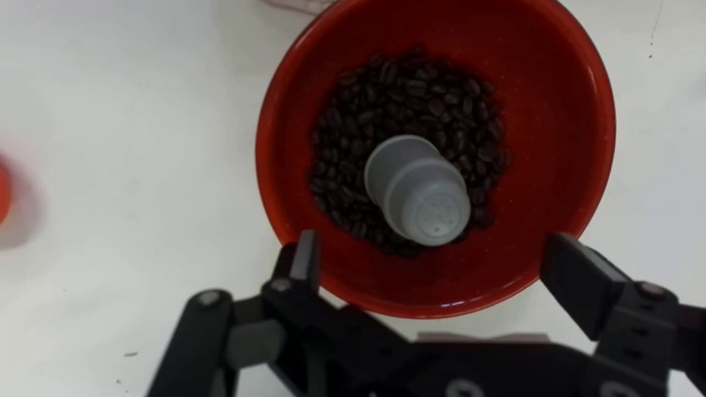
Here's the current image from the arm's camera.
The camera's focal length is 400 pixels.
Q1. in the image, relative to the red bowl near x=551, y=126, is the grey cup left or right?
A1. Left

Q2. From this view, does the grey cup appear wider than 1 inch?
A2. Yes

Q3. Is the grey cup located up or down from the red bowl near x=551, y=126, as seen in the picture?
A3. Down

